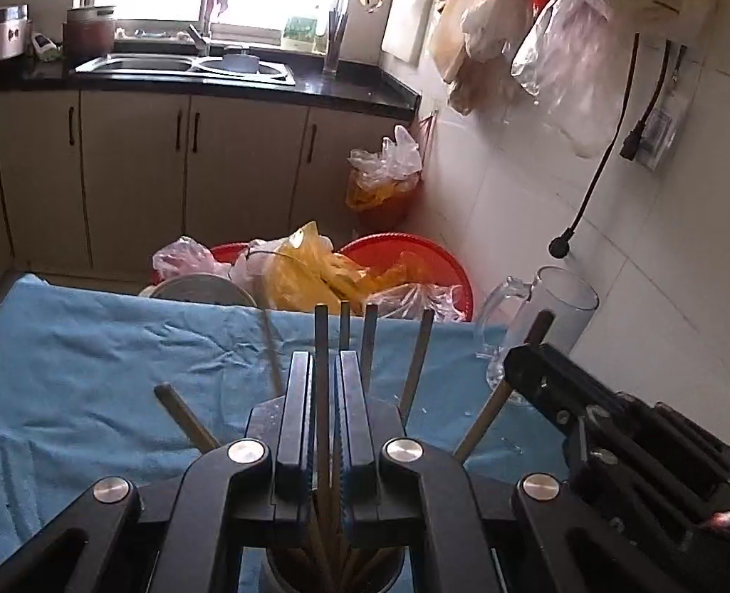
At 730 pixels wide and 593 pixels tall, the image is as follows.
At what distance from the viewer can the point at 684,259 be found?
1.523ft

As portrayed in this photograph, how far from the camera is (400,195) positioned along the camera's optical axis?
1247 mm

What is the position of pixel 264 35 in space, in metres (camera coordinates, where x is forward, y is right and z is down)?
(1.604, -0.416, -1.114)

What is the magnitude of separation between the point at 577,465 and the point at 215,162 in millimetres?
1388

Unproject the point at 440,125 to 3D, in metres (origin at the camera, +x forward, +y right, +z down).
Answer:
(1.167, 0.222, -0.480)

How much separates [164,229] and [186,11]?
39.22 inches

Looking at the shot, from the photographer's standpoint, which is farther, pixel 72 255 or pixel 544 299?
pixel 72 255

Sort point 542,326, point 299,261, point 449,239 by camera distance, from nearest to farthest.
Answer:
point 542,326, point 299,261, point 449,239

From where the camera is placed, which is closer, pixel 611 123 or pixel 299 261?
pixel 611 123

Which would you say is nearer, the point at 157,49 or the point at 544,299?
the point at 544,299

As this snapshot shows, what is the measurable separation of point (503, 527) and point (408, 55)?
1.519 metres

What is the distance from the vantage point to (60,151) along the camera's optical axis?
44.45 inches

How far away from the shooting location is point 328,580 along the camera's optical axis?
0.231 meters

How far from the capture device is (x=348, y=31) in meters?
1.536

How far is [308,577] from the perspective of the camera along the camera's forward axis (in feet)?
0.761

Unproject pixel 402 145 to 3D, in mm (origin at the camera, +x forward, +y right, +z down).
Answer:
(1142, 105, -407)

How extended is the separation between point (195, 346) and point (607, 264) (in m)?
0.588

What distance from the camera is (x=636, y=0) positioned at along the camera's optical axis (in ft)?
1.168

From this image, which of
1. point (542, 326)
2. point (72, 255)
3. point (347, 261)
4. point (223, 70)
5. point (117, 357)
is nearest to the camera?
point (542, 326)

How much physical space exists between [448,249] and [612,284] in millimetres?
560

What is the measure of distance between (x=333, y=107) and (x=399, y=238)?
570mm

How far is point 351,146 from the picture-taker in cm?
136.0

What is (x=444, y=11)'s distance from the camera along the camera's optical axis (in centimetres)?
96.7
